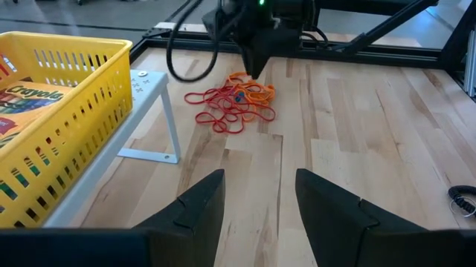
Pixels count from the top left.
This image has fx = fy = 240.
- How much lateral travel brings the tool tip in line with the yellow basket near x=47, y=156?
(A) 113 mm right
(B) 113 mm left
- (B) 113 mm left
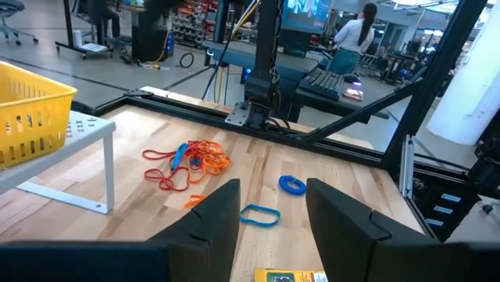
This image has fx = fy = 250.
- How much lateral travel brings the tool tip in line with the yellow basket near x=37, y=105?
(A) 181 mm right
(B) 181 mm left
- (B) 181 mm left
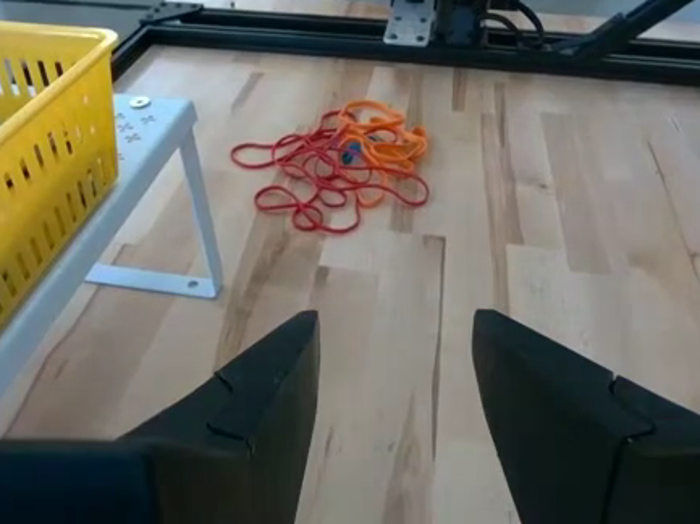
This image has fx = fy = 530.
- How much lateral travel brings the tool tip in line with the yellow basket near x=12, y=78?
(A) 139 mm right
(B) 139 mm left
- (B) 139 mm left
